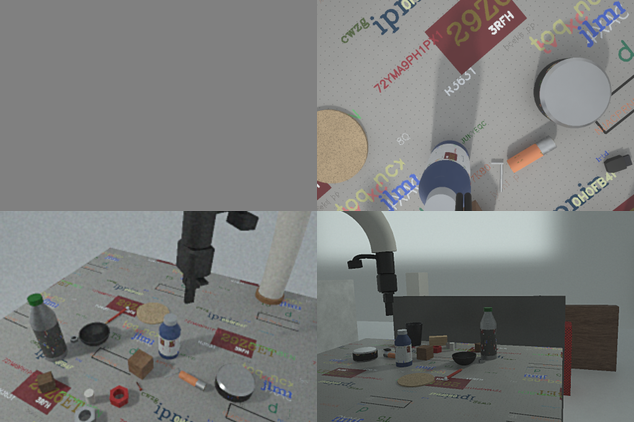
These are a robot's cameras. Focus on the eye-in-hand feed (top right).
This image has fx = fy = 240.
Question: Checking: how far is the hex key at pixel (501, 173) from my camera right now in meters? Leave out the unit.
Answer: 0.326

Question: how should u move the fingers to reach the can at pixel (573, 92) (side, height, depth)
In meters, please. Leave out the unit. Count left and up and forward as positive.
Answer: (-0.128, 0.065, 0.132)

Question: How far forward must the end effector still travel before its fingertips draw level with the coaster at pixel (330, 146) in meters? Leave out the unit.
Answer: 0.165

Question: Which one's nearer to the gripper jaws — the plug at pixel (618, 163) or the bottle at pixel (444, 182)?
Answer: bottle

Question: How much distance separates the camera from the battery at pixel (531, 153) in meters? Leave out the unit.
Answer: 0.308

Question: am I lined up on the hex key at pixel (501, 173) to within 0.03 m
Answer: No

